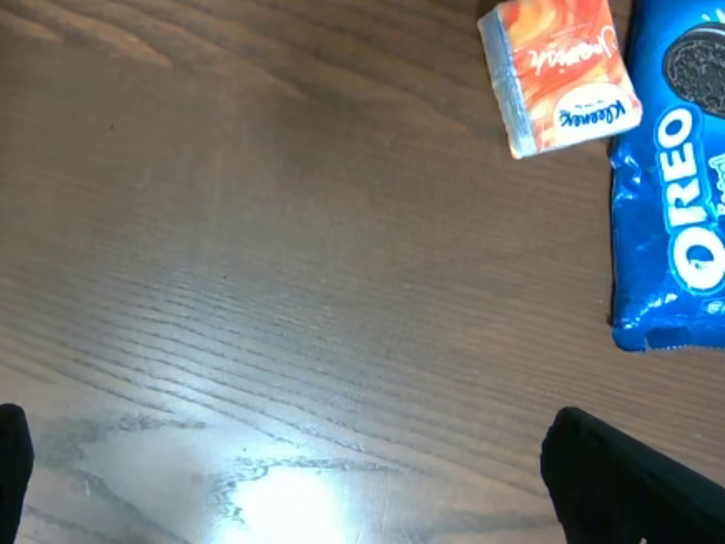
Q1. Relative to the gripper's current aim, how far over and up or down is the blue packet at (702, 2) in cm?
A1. 19.2 centimetres right, 6.5 centimetres up

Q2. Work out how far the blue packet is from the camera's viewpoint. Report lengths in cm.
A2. ~24.5 centimetres

